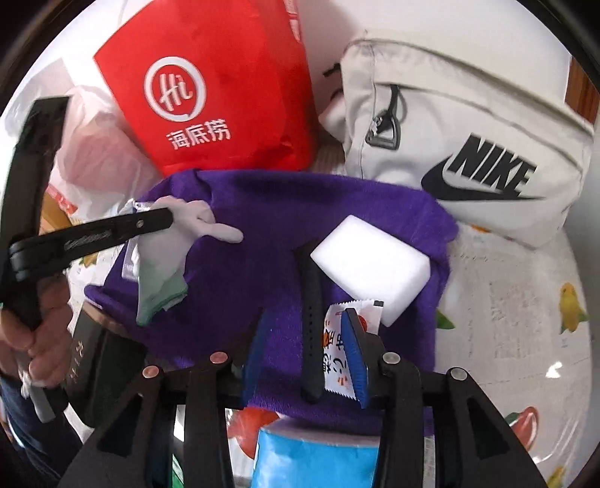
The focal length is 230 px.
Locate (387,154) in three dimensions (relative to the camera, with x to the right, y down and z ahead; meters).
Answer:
(0.077, -0.093, 0.190)

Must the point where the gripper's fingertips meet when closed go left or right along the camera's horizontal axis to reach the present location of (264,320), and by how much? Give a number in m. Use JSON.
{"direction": "left", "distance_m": 0.020}

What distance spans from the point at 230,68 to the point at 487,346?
13.11 inches

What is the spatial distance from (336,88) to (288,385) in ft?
1.100

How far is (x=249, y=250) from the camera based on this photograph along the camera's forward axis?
228mm

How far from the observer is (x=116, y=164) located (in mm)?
239

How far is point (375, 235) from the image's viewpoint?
0.162 meters

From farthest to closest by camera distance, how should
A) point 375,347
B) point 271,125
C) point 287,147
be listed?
point 287,147, point 271,125, point 375,347

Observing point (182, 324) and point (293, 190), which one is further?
point (293, 190)

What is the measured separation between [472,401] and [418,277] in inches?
3.72

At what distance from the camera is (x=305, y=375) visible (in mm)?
155

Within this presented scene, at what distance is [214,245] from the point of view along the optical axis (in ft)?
0.781

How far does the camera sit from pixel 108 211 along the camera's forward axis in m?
0.266

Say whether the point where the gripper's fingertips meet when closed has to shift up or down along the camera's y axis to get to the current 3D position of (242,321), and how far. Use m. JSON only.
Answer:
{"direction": "down", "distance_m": 0.021}

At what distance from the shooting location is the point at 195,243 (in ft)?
0.802

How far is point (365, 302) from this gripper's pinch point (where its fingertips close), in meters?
0.039

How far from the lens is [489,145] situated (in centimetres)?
13.5

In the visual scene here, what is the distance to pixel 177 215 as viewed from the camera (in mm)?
180

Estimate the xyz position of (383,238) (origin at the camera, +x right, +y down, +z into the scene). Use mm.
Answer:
(55, -12, 157)

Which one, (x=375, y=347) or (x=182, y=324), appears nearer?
(x=375, y=347)

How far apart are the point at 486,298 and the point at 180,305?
0.977ft

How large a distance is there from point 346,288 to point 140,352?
0.213 meters

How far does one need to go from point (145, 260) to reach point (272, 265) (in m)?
0.118

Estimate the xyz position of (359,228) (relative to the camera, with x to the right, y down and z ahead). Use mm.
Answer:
(42, -21, 174)

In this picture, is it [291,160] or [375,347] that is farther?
[291,160]

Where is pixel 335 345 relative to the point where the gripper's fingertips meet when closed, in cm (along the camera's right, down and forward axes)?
(1.9, 2.3, 1.6)

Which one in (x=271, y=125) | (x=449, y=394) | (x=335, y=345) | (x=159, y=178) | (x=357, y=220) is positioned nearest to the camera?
(x=449, y=394)
